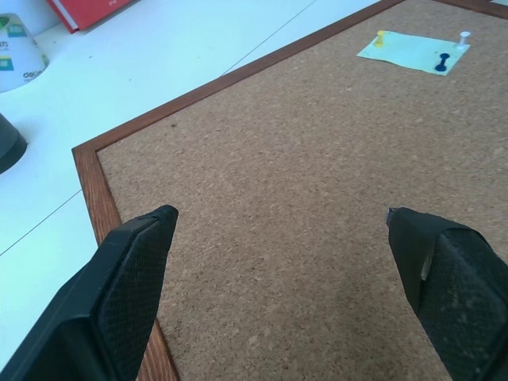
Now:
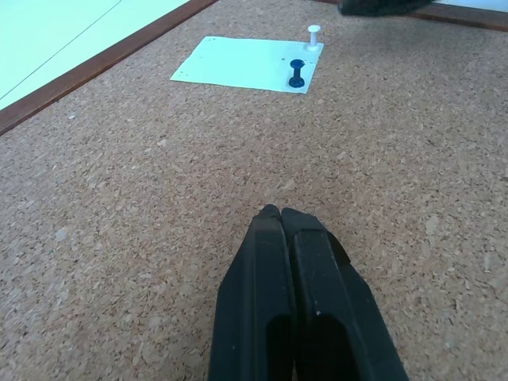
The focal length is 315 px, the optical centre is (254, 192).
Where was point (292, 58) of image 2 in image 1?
[442, 52]
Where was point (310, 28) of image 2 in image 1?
[462, 34]
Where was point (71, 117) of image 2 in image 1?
[295, 68]
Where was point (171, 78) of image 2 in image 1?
[357, 54]
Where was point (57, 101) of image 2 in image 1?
[287, 58]
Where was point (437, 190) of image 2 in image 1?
out of view
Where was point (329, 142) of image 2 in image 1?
[451, 104]
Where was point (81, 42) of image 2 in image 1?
[294, 24]
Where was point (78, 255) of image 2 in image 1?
[303, 130]
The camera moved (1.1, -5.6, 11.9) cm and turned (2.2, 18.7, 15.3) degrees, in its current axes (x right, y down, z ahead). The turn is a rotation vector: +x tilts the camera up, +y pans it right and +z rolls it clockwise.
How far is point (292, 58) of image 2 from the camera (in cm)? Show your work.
In image 1: (442, 52)
Lens distortion: small
Corrected for the turn = (442, 52) rotated by (-2.2, -18.7, -15.3) degrees = (286, 54)
Shift in x = 286 - 292 = -6 px, too small to triangulate
Depth by eye ≈ 17.3 cm
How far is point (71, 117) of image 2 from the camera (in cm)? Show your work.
In image 1: (295, 68)
Lens distortion: small
Corrected for the turn = (295, 68) rotated by (-2.2, -18.7, -15.3) degrees = (159, 86)
Shift in x = 159 - 71 = 88 px
Pixels from centre = 159 - 254 = -95 px
Depth = (focal length · move right - pixels from centre · move ahead) / shift = (315 · 1.1 - (-95) · 11.9) / 88 = (346.5 - (-1130.5)) / 88 = 1477 / 88 = 16.8 cm
